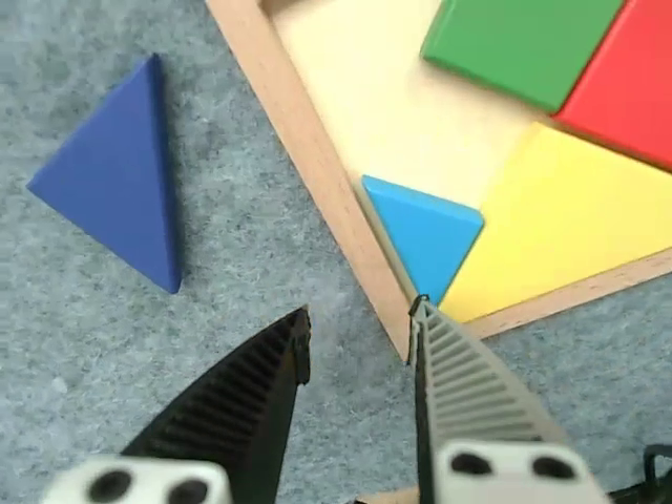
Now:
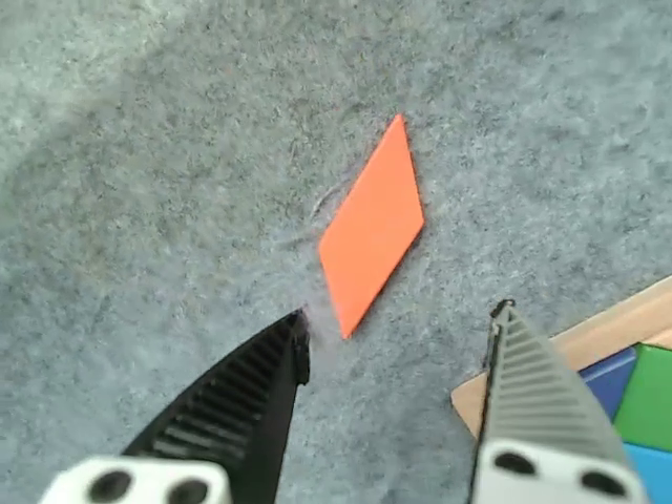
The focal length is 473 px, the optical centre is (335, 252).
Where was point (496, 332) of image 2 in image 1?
on the gripper
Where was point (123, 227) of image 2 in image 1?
out of view
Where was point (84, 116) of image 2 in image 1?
out of view
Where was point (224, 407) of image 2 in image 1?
on the gripper
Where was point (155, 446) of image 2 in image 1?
on the gripper
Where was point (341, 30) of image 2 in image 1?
out of view
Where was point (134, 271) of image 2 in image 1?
out of view
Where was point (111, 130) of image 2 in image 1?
out of view
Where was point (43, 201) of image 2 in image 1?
out of view
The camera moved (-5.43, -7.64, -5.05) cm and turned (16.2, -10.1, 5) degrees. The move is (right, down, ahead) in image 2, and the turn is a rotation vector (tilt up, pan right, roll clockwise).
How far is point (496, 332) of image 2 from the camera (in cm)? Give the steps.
In image 1: it moves with the camera, so can't triangulate
Depth by eye ≈ 11.0 cm
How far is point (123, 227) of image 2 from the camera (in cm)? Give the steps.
In image 1: out of view, so can't triangulate
Depth by eye ≈ 17.0 cm
